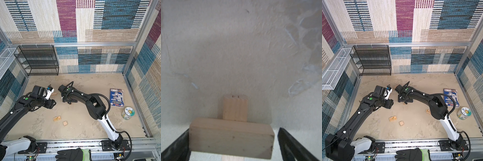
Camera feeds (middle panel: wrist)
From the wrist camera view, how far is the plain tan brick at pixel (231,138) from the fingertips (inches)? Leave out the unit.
0.6
